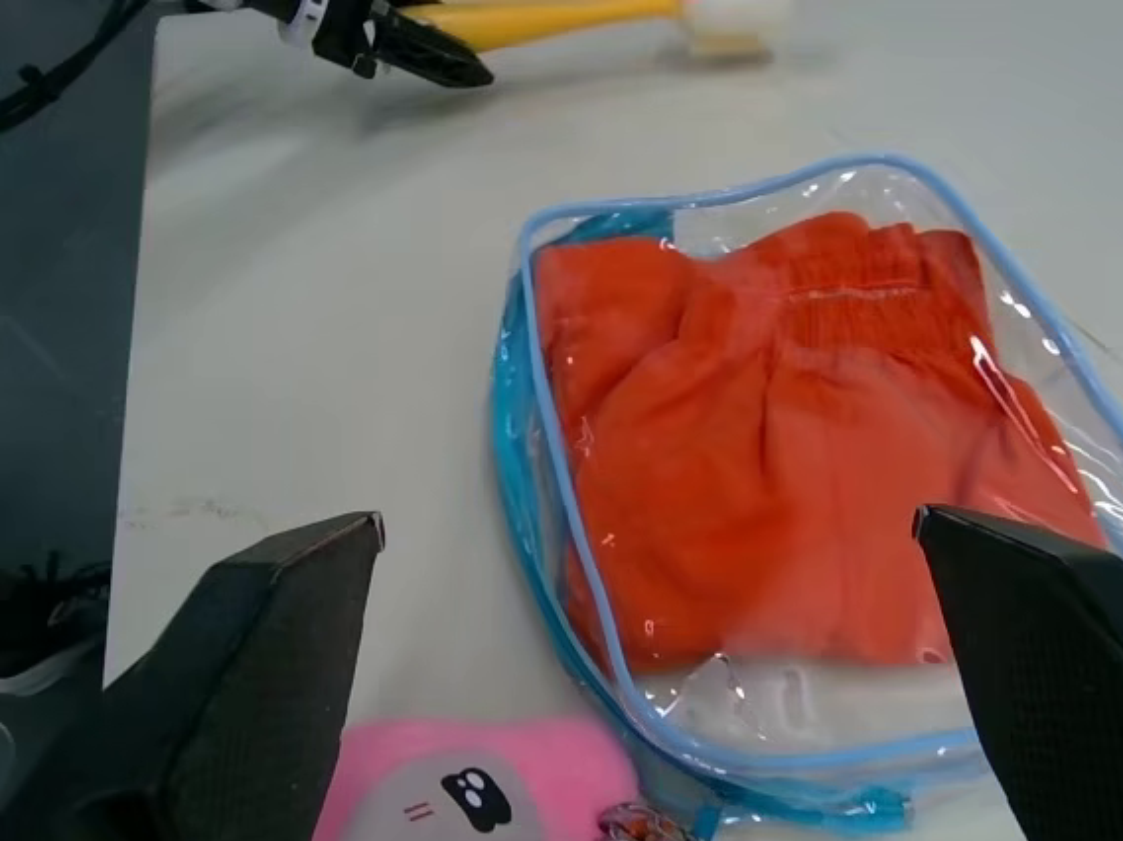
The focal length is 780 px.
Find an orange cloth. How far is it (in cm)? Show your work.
Position in the image: (764, 403)
Endpoints: (572, 473), (1049, 419)
Size in pixels = √((1049 - 572)² + (473 - 419)²) = 480 px
Real size ≈ 16.6 cm
Distance = focal length · real size / size in pixels = 780 · 16.6 / 480 = 27.0 cm
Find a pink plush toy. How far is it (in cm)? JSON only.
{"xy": [458, 830], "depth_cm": 15.7}
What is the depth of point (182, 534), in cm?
28.1
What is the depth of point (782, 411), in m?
0.260
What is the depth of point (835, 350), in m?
0.281
